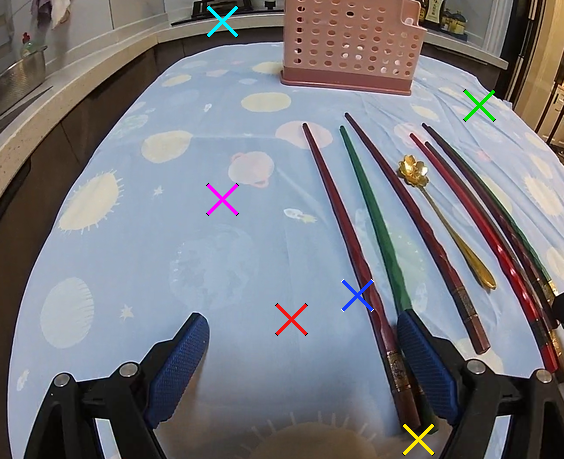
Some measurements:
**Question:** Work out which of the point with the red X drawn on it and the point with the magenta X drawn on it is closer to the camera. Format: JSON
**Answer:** {"answer": "point with the red X drawn on it"}

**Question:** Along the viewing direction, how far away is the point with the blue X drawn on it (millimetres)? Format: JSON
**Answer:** {"answer_mm": 128}

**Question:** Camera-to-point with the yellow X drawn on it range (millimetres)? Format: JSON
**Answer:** {"answer_mm": 79}

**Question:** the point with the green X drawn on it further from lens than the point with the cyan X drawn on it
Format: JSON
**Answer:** {"answer": false}

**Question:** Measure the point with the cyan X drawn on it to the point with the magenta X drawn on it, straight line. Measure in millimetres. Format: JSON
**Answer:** {"answer_mm": 729}

